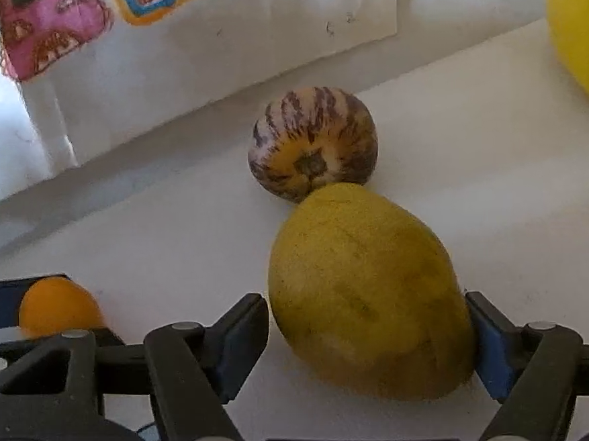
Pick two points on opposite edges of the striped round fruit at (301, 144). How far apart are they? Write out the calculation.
Physical size ~ 5.1 cm
Edges: (248, 160), (375, 124)
Apparent size = sqrt((375 - 248)**2 + (160 - 124)**2) = 132 px
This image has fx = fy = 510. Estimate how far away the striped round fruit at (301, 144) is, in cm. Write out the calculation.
Depth = focal length * physical size / apparent size = 510 * 5.1 / 132 = 19.7 cm
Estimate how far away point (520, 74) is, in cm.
26.8
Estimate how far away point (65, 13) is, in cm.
16.3
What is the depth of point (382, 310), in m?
0.109
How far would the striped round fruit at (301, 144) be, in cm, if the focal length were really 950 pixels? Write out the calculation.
Depth = focal length * physical size / apparent size = 950 * 5.1 / 132 = 36.7 cm
